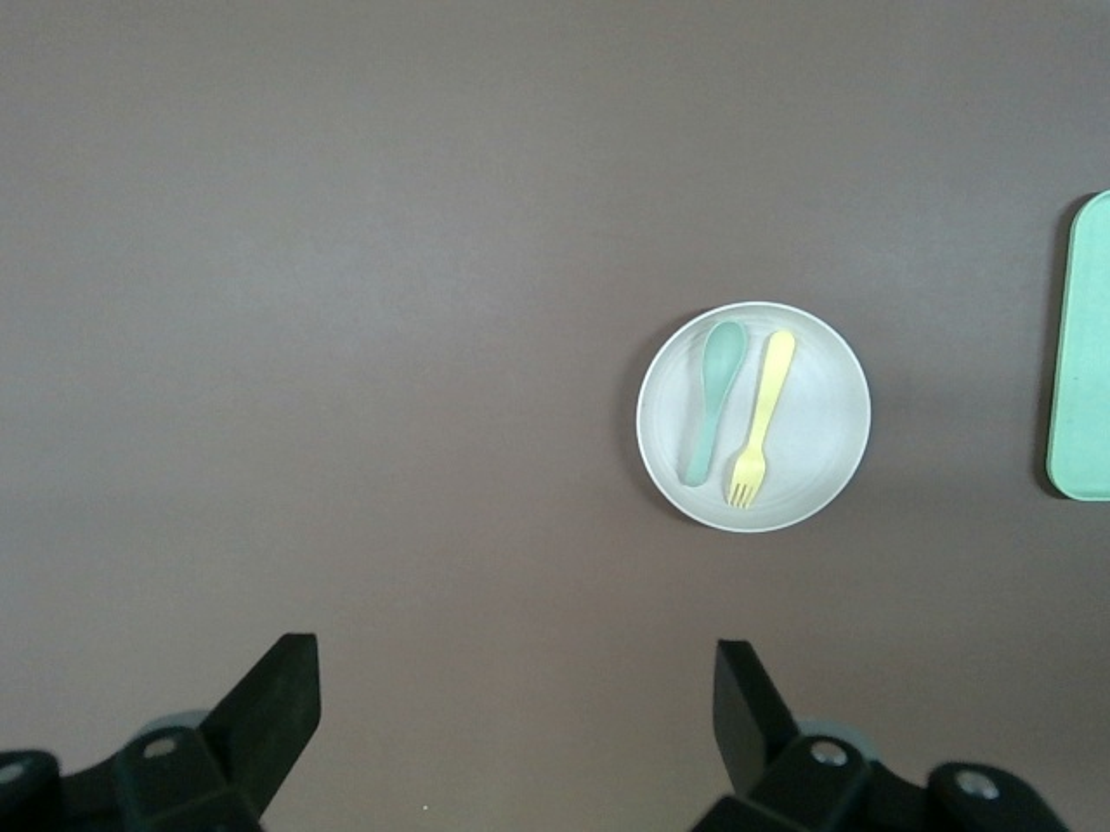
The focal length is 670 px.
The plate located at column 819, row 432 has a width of 20.1 centimetres.
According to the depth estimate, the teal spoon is 57.5 centimetres from the camera.
